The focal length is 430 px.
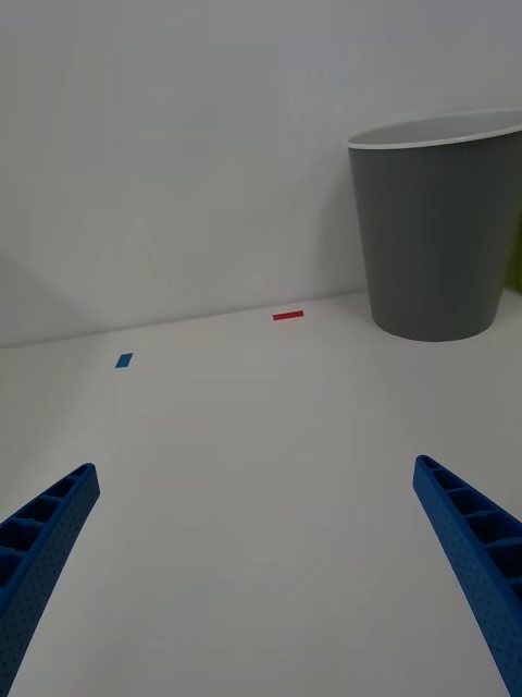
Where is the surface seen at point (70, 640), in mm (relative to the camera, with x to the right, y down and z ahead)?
(-122, 186, 272)

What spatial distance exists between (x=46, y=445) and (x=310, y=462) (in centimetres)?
29.2

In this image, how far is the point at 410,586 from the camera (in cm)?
27.0

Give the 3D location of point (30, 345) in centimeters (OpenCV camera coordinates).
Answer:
(-38.0, -0.8, 70.6)

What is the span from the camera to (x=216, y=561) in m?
0.307

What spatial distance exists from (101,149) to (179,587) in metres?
0.521

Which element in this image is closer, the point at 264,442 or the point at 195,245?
the point at 264,442

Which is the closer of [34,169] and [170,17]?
[170,17]

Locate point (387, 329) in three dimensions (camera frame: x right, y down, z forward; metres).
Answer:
(0.166, -0.028, 0.555)

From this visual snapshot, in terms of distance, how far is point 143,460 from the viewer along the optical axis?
0.420 metres

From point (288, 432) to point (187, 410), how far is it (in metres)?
0.126

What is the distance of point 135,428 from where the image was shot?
46.7cm

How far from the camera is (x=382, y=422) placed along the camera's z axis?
413 mm

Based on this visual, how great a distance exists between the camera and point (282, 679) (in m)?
0.235

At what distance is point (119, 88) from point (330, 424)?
1.544 feet

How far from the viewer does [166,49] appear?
0.498 metres

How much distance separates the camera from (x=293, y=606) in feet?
0.887

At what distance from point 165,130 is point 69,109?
12.0 cm

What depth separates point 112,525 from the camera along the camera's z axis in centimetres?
35.2

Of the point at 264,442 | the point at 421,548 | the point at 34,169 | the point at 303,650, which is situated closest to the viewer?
the point at 303,650

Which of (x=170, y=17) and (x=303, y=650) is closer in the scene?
(x=303, y=650)

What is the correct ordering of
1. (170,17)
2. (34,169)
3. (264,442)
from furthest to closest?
(34,169) → (170,17) → (264,442)

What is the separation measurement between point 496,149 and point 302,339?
0.299 m
